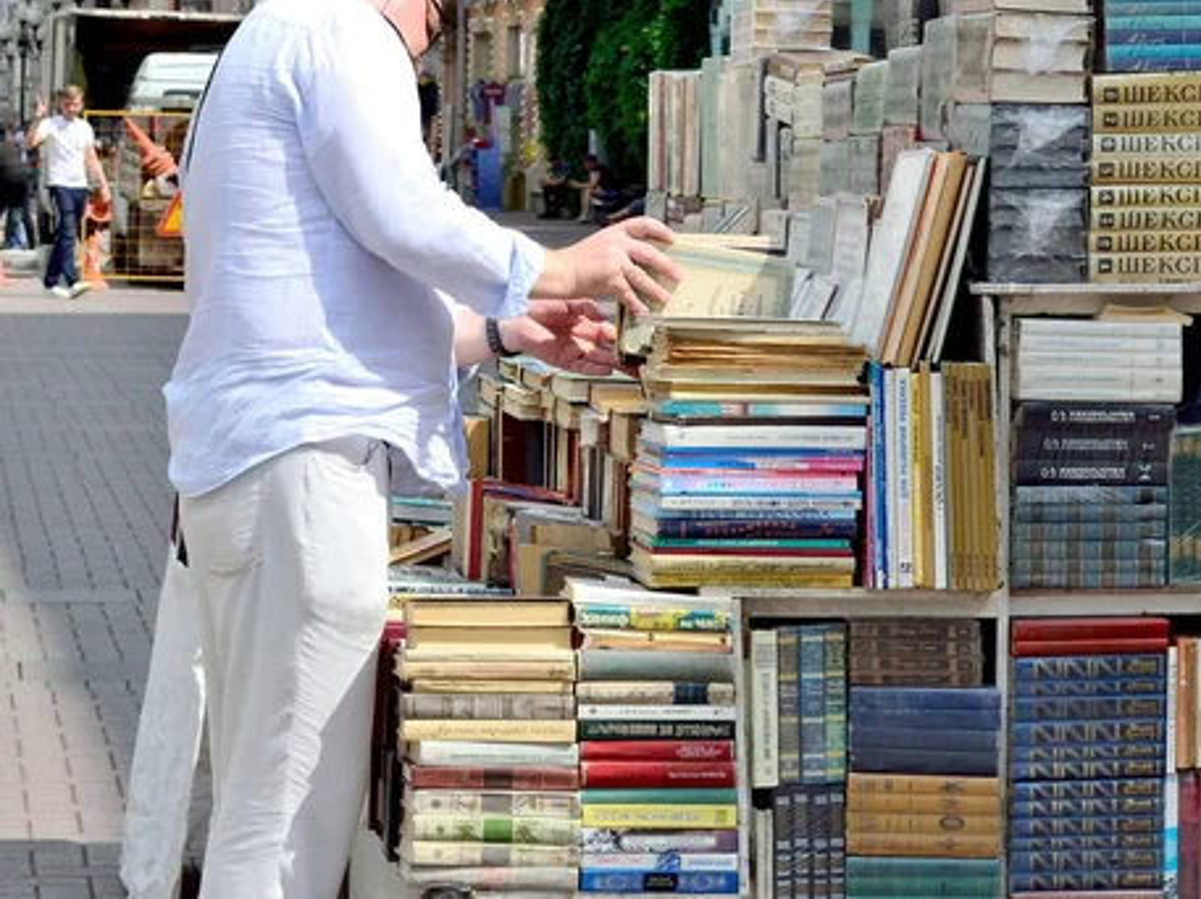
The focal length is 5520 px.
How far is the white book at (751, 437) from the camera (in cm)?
884.6
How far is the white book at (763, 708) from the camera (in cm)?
901.3
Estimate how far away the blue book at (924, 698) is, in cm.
914.9
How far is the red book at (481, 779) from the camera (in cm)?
845.9
